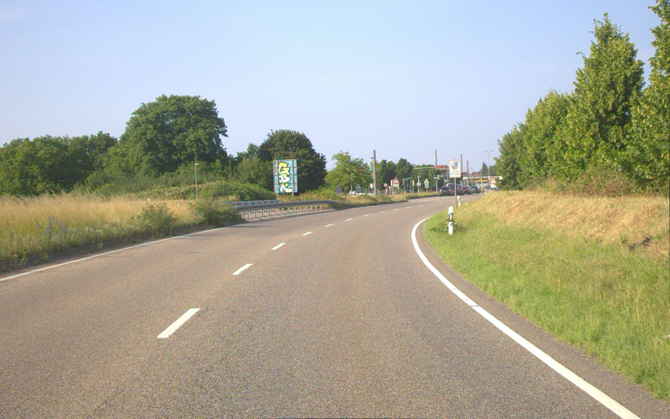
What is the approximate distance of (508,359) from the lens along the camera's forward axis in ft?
35.6

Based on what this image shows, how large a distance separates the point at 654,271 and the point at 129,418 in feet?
28.8

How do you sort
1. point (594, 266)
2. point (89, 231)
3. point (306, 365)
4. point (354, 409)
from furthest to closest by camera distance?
point (89, 231), point (594, 266), point (306, 365), point (354, 409)

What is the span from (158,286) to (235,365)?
812 centimetres

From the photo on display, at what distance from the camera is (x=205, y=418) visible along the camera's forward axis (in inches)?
311

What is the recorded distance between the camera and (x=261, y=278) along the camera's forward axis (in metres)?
19.8

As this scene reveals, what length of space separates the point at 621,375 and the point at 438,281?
31.9 feet

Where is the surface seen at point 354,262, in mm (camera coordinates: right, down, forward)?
(435, 1165, 24548)

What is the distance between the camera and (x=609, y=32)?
39.4 metres

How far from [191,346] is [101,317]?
2.76 meters

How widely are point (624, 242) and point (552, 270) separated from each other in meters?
1.50

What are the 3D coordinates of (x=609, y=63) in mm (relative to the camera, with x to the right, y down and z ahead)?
(9104, -4627, 39342)

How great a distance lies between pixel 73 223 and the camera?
26.1 m

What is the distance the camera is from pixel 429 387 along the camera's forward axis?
9.31m

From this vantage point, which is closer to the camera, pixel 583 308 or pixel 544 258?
pixel 583 308

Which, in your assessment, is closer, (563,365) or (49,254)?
(563,365)

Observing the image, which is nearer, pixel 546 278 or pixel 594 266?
pixel 594 266

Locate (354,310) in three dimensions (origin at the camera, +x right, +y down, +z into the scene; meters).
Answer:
(0.27, 1.32, 15.08)

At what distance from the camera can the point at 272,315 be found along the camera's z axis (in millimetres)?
14434

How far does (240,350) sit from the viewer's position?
11.2 m

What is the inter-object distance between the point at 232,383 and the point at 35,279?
10.5 metres

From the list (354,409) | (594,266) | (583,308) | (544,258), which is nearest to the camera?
(354,409)

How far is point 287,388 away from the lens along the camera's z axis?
928 centimetres
